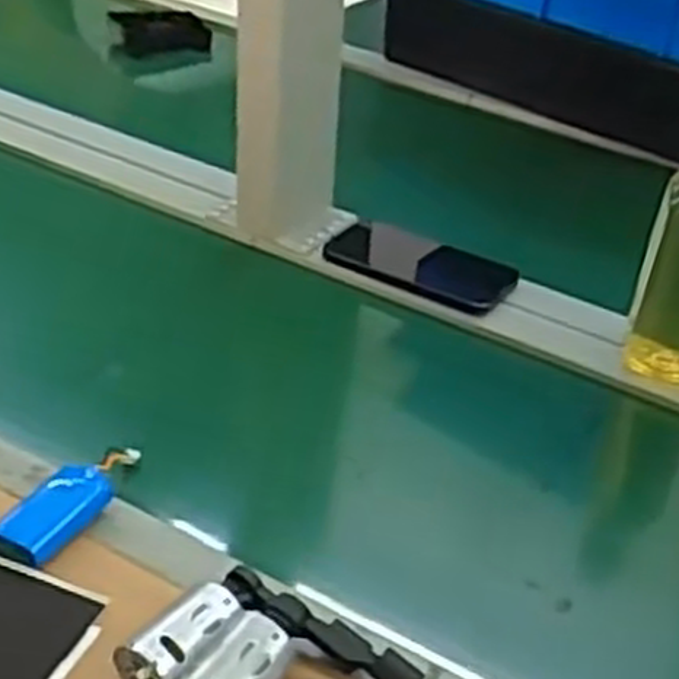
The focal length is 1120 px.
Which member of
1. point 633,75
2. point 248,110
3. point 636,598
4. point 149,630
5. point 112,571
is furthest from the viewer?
point 636,598

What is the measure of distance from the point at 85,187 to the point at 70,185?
0.016 metres

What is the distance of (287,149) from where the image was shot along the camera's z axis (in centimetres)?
87.7

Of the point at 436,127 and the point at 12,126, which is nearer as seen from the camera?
the point at 12,126

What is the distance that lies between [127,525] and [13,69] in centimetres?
115.2

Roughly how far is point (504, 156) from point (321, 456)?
43.1cm

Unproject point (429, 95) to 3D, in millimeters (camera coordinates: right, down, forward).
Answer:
(97, -259, 1244)

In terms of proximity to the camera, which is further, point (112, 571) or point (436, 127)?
point (436, 127)

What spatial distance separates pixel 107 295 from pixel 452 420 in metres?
0.439

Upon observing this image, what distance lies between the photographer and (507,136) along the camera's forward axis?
121.1 cm

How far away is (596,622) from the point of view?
1524 mm

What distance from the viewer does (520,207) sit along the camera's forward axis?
1.219 meters

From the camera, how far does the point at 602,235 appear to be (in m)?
1.153

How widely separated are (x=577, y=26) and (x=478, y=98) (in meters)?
0.143

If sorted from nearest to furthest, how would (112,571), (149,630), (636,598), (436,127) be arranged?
(149,630) < (112,571) < (436,127) < (636,598)

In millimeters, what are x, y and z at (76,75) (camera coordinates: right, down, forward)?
(-360, -357, 1585)

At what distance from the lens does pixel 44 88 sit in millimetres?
1608

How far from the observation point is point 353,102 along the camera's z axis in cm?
130.6

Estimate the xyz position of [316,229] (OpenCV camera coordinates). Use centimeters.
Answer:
(-1.8, -8.7, 92.3)

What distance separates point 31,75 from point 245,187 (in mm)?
835

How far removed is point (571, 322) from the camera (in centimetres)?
82.9

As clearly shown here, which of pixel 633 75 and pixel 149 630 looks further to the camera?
pixel 633 75

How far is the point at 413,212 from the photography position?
1304 millimetres
